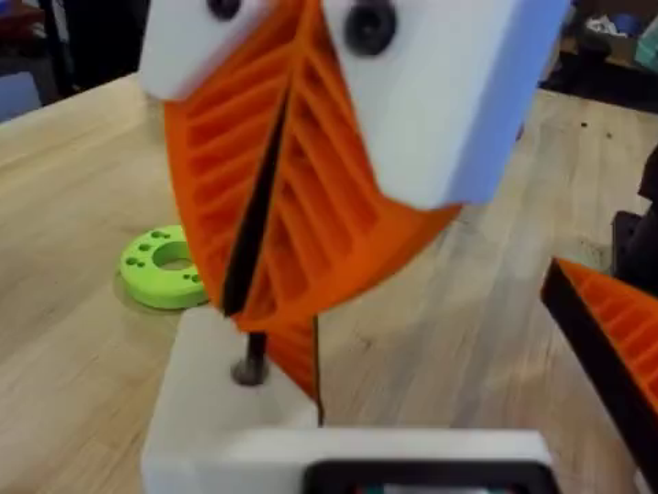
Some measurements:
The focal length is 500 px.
**Depth reading at the point at (570, 247)?
[1] 109 cm [2] 51 cm**
2

**Less than 30 cm between the lens and the point at (326, 95)?
[1] Yes [2] No**
1

**Could you estimate how far the dark screw at pixel (251, 369) is from the camera?
[1] 20 cm [2] 11 cm [3] 3 cm [4] 6 cm**
2

**What's the camera depth reading for the white holder at pixel (215, 413)?
[1] 21 cm [2] 11 cm**
2

